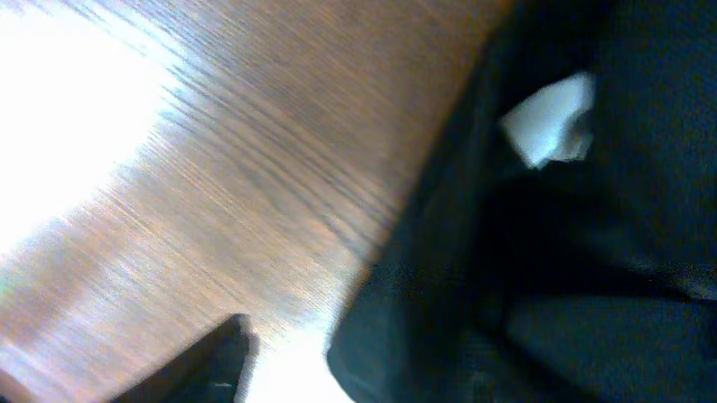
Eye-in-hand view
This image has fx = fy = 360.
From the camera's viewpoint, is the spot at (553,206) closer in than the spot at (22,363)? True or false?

true

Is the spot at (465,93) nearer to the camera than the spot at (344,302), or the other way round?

the spot at (465,93)

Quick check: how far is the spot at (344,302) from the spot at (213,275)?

roughly 7.4 cm

